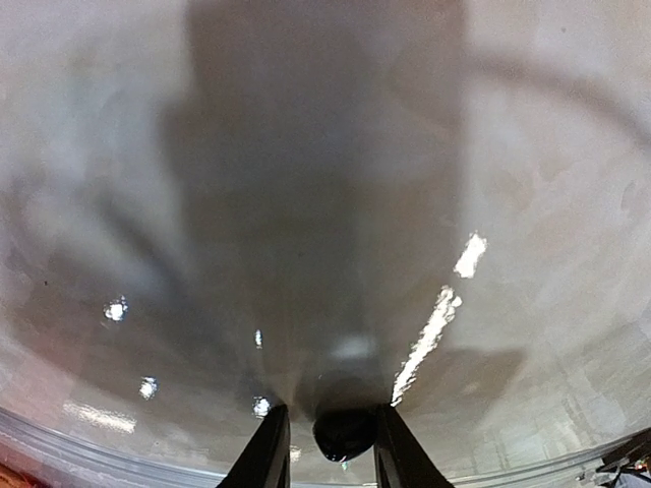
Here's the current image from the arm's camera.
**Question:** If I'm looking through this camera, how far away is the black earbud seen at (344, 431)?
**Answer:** Roughly 8.8 centimetres.

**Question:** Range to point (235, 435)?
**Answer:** Roughly 10.6 centimetres.

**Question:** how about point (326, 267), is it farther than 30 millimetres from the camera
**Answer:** Yes.

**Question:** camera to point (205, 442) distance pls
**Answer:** Roughly 11.2 centimetres.

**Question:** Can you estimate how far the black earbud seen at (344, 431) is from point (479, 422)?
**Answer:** Roughly 5.4 centimetres.

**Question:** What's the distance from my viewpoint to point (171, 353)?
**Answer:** Roughly 7.6 centimetres.

